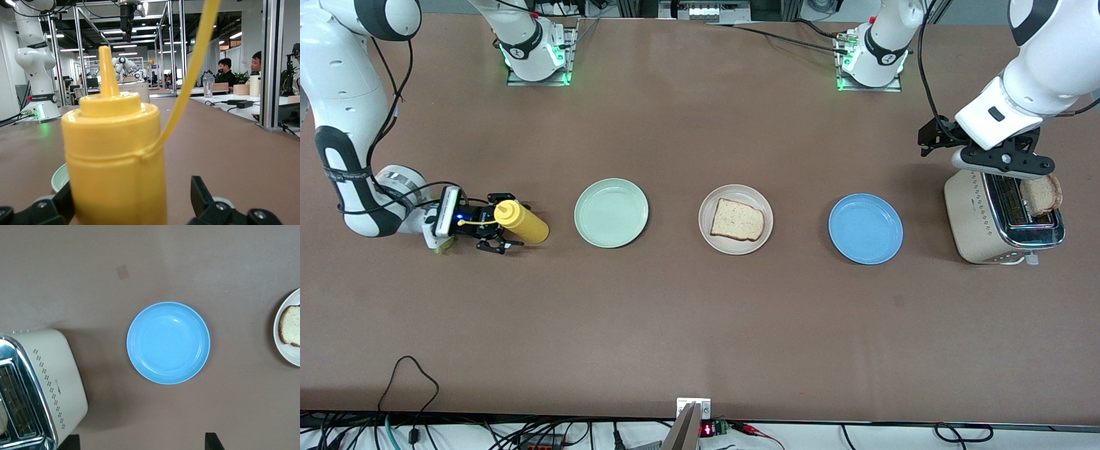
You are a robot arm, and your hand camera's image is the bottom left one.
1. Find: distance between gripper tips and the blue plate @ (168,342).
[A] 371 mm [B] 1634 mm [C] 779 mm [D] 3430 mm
[A] 371 mm
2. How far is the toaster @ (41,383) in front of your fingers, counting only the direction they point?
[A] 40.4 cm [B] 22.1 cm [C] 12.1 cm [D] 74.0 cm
[B] 22.1 cm
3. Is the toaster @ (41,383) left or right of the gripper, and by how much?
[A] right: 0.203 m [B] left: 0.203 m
[B] left: 0.203 m
